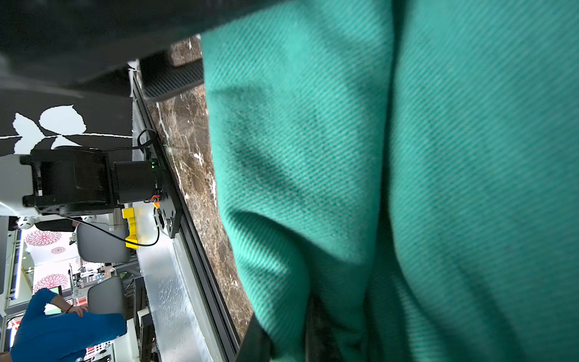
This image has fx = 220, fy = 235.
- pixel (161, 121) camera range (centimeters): 36
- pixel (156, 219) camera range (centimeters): 42
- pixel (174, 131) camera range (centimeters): 31
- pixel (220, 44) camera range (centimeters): 6
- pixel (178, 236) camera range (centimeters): 33
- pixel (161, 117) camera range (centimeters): 36
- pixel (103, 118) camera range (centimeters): 53
